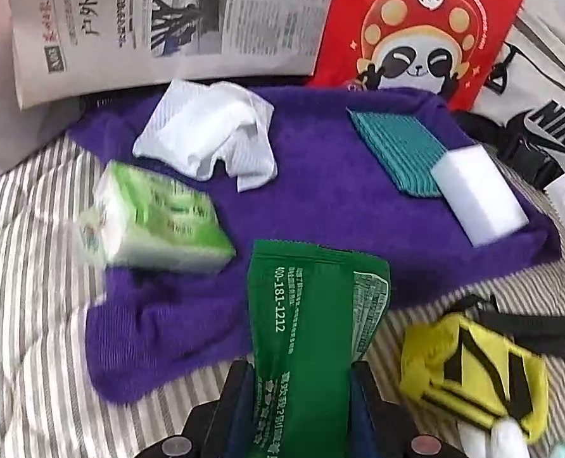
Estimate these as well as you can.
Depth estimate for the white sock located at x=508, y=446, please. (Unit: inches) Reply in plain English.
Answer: I'd say 5.8 inches.
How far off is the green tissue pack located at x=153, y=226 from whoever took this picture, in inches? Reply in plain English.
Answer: 7.2 inches or so.
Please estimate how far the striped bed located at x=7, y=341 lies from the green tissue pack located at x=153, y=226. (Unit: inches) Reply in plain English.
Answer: The distance is about 4.6 inches.
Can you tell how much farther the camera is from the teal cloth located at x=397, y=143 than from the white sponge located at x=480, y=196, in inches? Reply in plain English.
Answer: Something like 2.6 inches.
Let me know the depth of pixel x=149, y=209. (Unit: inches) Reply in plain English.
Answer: Its depth is about 7.2 inches.
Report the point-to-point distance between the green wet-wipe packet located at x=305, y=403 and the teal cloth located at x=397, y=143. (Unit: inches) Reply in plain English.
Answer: Around 11.2 inches.
